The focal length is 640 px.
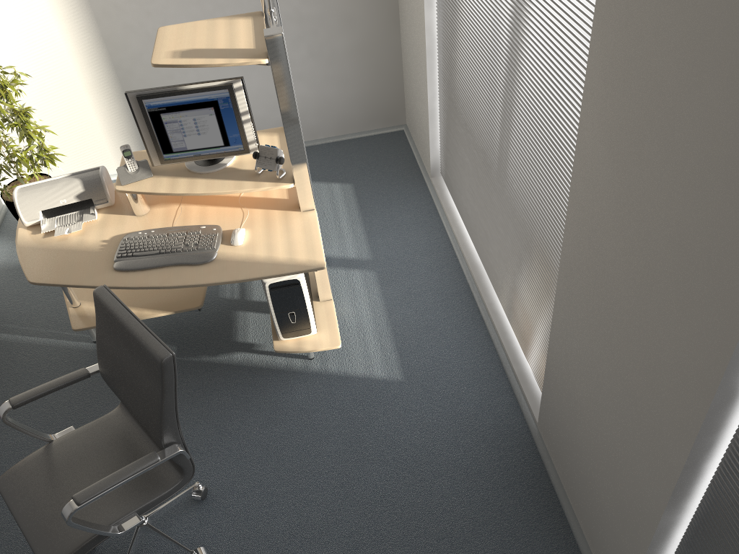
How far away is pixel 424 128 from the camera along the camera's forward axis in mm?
4185

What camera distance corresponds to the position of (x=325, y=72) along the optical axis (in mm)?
4522

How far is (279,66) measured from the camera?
8.26 feet

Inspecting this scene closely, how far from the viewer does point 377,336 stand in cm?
335

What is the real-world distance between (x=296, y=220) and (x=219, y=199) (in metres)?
0.46

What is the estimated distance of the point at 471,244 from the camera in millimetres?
3749

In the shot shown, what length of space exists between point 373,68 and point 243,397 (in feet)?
8.53

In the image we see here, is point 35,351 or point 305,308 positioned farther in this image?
point 35,351

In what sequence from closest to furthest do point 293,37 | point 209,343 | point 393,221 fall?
1. point 209,343
2. point 393,221
3. point 293,37

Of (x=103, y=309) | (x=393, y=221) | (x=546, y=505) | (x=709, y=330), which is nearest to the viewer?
(x=709, y=330)

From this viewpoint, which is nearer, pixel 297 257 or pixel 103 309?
pixel 103 309

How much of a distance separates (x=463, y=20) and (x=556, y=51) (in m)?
1.11

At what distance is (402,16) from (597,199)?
9.57ft

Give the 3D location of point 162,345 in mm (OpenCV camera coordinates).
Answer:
(-650, 214, 2005)

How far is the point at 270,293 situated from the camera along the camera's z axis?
297 centimetres

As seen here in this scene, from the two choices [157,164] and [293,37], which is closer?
[157,164]

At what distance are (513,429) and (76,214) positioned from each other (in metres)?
2.32

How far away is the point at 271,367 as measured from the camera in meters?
3.27

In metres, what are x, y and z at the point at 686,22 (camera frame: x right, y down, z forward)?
(0.62, -0.50, 1.25)

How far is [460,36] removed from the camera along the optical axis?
10.3ft

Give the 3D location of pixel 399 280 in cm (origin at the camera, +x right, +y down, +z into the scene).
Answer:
(17, 2, 365)

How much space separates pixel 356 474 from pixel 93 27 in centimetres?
325

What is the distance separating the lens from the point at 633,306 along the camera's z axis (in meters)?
1.70
